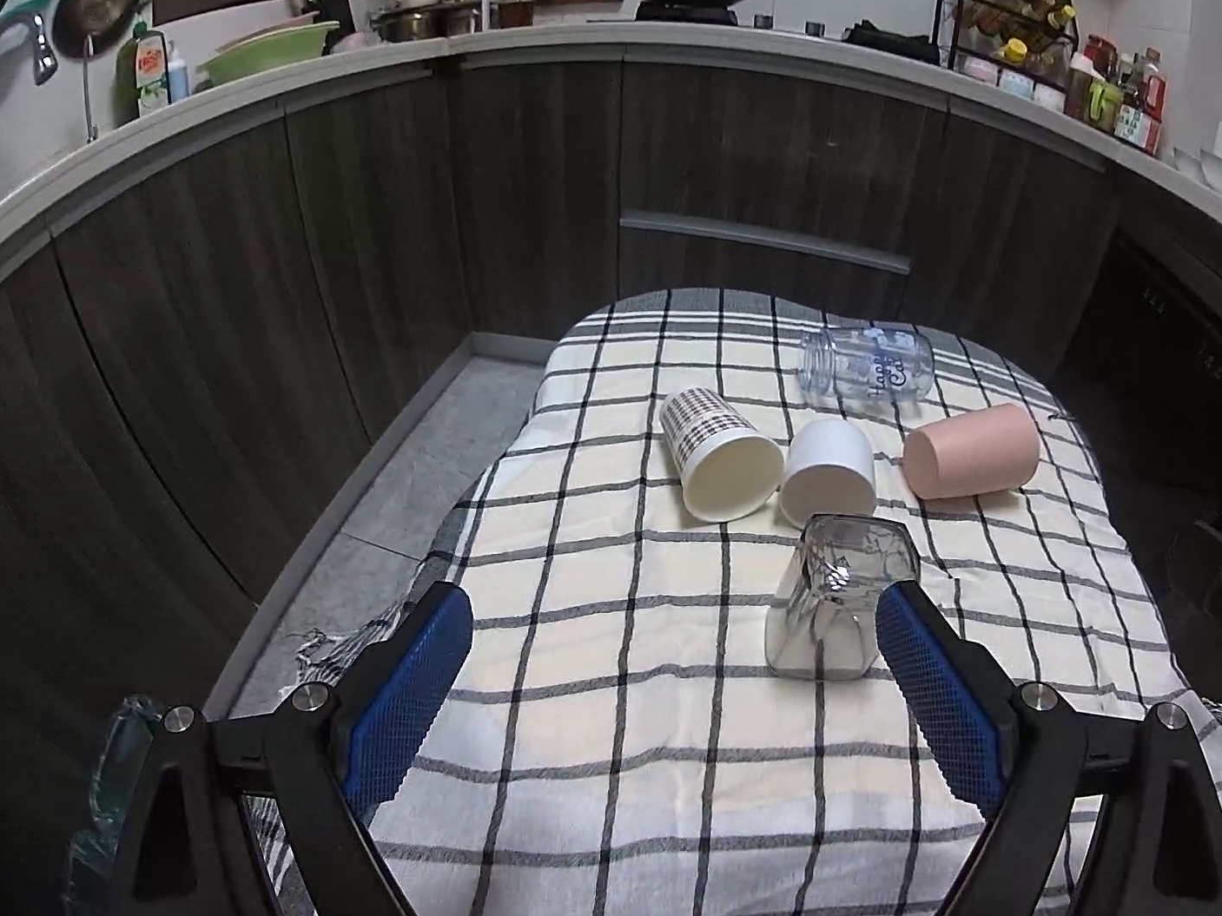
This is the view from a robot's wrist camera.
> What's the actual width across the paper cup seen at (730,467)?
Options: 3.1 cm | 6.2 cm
6.2 cm
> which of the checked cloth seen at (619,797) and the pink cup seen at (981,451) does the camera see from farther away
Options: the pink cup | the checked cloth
the pink cup
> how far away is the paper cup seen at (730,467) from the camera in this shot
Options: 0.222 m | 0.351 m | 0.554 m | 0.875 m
0.351 m
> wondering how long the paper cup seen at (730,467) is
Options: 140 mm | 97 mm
97 mm
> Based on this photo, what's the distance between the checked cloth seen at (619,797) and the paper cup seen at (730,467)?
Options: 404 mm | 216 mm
216 mm
